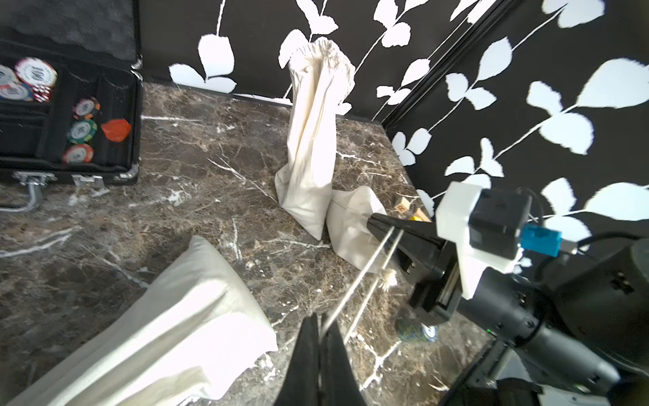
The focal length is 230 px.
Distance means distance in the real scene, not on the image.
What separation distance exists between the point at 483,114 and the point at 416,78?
244 mm

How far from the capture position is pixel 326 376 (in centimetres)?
6.5

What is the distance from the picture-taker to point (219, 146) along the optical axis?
1.523ft

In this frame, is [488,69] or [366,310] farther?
[488,69]

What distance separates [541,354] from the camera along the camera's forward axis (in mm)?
176

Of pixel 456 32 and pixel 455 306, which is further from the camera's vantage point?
pixel 456 32

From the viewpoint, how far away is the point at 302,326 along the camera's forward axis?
8.4 cm

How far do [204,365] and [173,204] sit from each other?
23.8 cm

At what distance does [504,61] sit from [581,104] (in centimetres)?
21.1

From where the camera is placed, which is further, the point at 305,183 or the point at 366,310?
the point at 366,310

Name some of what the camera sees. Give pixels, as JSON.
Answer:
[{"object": "drawstring", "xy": [356, 281]}]

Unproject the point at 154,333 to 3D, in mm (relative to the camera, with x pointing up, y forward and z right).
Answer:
(-112, 198, -144)

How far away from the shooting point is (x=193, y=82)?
0.525 m

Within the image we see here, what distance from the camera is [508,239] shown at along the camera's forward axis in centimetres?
13.1

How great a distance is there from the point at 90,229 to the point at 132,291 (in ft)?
0.314

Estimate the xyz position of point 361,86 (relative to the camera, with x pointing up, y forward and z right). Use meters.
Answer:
(0.331, 0.727, 0.135)

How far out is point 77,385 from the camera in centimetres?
15.5

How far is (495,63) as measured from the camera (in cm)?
65.9
